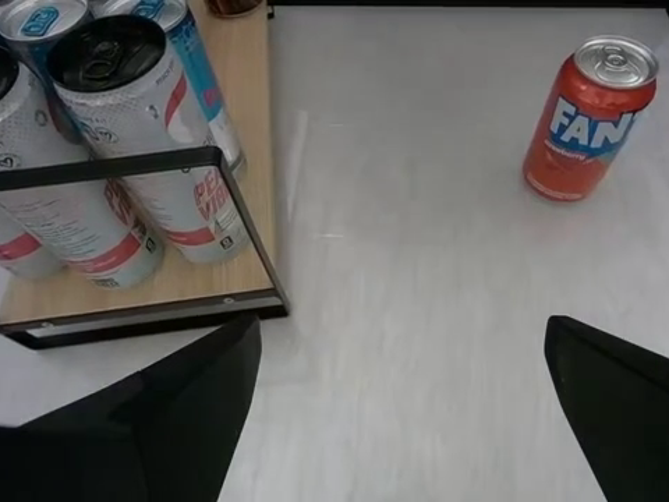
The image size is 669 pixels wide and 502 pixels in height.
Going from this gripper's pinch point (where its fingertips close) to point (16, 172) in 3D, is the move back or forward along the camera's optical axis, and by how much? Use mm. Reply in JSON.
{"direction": "forward", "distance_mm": 95}

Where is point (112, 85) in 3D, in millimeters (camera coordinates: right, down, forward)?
(-96, -71, 199)

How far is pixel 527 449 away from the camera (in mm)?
287

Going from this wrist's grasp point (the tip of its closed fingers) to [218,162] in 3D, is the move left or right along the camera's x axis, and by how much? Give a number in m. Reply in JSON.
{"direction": "left", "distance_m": 0.067}

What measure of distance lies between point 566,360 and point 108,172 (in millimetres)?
190

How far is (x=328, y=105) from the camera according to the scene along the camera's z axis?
46.5cm

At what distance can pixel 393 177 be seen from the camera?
16.18 inches

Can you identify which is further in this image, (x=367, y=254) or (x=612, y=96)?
(x=367, y=254)

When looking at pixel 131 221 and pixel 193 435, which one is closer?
pixel 193 435

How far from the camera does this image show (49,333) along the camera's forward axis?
0.351 meters

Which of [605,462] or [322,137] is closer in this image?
[605,462]

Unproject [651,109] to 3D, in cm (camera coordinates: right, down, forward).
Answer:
(31.3, -14.0, 42.7)

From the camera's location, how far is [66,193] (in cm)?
24.1

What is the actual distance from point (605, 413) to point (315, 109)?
42.8 cm

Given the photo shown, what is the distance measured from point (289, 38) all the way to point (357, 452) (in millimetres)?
451

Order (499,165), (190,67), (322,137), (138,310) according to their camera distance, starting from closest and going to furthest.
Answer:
(190,67)
(138,310)
(499,165)
(322,137)

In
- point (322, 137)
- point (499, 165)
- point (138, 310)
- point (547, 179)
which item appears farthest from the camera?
point (322, 137)

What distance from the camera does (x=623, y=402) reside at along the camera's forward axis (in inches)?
2.97

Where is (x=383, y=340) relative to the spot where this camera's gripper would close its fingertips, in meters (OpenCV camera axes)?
(0.021, 0.047, 0.225)

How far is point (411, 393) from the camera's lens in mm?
312

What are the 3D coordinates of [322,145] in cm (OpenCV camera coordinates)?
(-1.1, -10.1, 43.7)

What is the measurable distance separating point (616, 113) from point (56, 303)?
404 mm

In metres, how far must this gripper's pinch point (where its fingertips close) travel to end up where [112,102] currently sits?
0.169

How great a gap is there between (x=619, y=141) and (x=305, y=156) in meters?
0.261

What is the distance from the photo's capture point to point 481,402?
305 mm

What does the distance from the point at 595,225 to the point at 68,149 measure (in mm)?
378

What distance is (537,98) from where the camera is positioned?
446 mm
